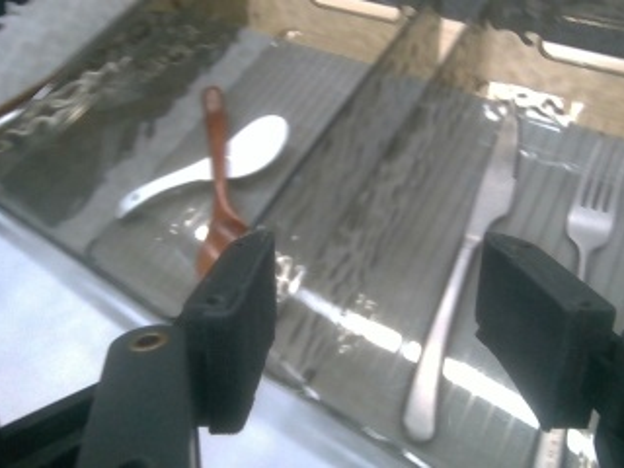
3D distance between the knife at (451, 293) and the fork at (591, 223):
94 mm
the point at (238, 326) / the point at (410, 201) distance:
208 mm
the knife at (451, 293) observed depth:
234 mm
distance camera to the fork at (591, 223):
237 mm
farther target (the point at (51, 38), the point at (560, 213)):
the point at (51, 38)
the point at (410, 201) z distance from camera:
262 mm
